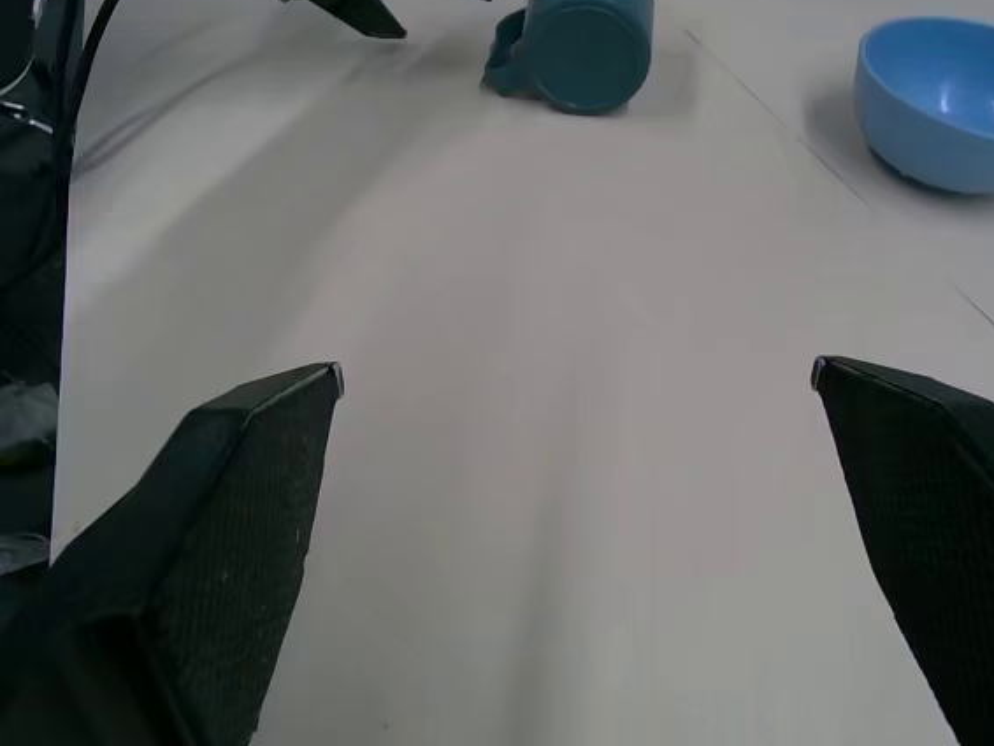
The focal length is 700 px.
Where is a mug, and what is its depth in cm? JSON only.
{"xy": [587, 16], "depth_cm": 35.6}
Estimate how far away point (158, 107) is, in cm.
38.0
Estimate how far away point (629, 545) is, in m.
0.234
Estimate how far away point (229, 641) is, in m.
0.065
